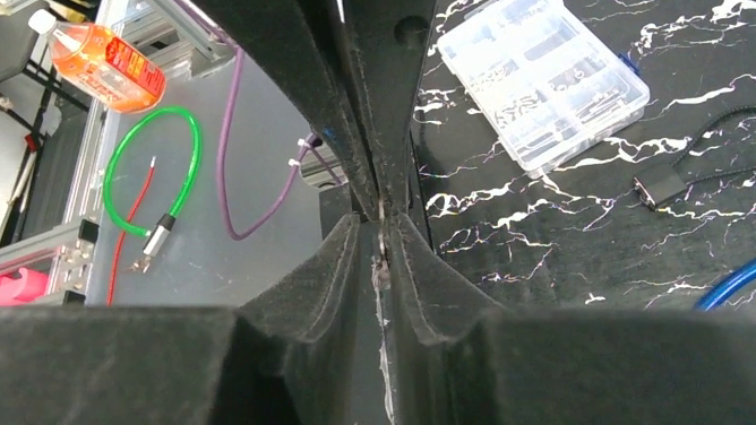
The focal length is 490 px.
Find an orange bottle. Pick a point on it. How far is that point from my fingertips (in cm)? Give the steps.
Where the fingertips would meet: pixel (354, 217), depth ≈ 14.9 cm
Orange bottle: pixel (101, 63), depth ≈ 71.8 cm
Forward = object depth - fingertip depth = 71.8 - 14.9 = 56.9 cm
Right of the fingertips ≈ -40.3 cm
Down from the fingertips ≈ -15.8 cm
Total distance = sqrt(forward^2 + right^2 + down^2) = sqrt(56.9^2 + (-40.3)^2 + (-15.8)^2) = 71.5 cm
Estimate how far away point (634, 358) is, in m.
0.03
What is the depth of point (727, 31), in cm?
48.2
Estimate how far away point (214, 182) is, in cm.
67.8
